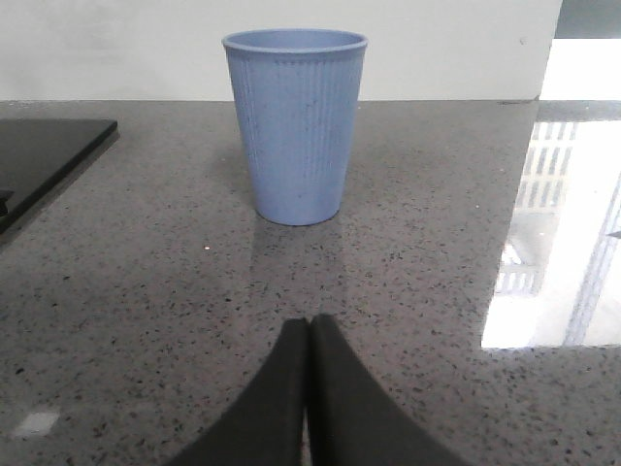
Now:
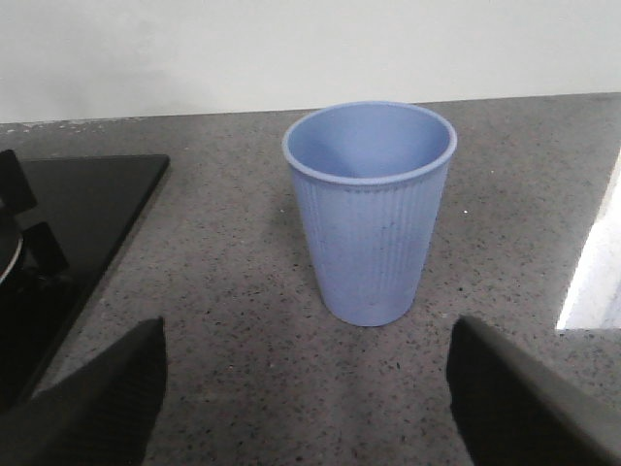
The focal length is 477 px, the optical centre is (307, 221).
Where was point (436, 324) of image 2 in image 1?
[356, 224]
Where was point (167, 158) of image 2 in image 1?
[114, 123]
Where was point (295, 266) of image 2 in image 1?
[233, 191]
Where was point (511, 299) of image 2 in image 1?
[421, 210]
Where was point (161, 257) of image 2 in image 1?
[105, 185]
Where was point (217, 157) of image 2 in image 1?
[165, 126]
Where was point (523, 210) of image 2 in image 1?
[436, 162]
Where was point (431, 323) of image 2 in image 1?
[352, 224]
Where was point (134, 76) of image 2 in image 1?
[89, 59]
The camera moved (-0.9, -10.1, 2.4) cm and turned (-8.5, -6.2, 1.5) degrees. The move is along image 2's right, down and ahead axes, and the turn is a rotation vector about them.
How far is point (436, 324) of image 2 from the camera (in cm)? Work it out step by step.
In image 1: (356, 224)
Lens distortion: small
Corrected for the turn = (356, 224) rotated by (8.5, 6.2, -1.5) degrees = (409, 150)
Disparity in y = 150 − 324 = -174 px
Pixels from centre = 150 − 221 = -71 px
Depth = (focal length × move down − pixels from centre × move ahead) ÷ disparity = (477 × (-10.1) − (-71) × 2.4) ÷ (-174) = (-4817.7 − (-170.4)) ÷ (-174) = -4647.3 ÷ (-174) = 26.7 cm
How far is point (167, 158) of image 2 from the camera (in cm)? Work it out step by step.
In image 1: (114, 123)
Lens distortion: small
Corrected for the turn = (114, 123) rotated by (8.5, 6.2, -1.5) degrees = (162, 56)
Disparity in y = 56 − 158 = -102 px
Pixels from centre = 56 − 221 = -165 px
Depth = (focal length × move down − pixels from centre × move ahead) ÷ disparity = (477 × (-10.1) − (-165) × 2.4) ÷ (-102) = (-4817.7 − (-396)) ÷ (-102) = -4421.7 ÷ (-102) = 43.4 cm
